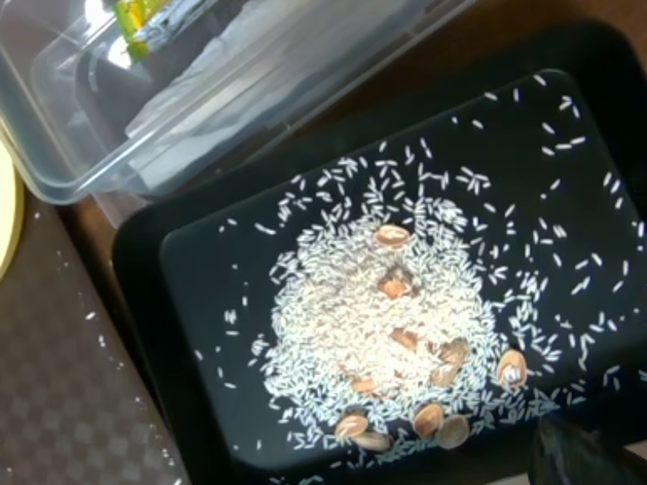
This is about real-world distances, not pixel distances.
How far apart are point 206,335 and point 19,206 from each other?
0.15 meters

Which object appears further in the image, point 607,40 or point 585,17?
point 585,17

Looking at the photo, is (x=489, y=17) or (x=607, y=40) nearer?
(x=607, y=40)

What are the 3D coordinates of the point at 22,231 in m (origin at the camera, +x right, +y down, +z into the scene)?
(-0.197, -0.007, 0.333)

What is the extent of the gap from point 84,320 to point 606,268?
29.4 centimetres

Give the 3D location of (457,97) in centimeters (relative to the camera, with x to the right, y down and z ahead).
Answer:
(6.8, -7.5, 29.5)

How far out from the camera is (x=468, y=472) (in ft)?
0.92

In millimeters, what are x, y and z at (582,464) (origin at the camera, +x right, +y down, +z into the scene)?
(38, 33, 85)

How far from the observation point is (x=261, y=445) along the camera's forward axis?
30.8 cm

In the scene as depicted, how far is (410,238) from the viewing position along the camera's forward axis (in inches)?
11.78

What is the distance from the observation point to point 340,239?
305mm

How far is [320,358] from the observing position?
304 millimetres

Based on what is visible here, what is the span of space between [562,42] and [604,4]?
0.122 ft

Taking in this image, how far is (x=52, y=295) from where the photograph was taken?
0.33 meters

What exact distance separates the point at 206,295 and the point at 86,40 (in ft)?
0.56

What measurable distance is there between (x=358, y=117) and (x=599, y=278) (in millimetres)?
145

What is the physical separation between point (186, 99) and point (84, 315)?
0.493ft

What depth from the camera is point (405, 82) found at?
0.30 metres

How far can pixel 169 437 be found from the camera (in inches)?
12.40

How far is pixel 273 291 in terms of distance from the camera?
0.31 metres
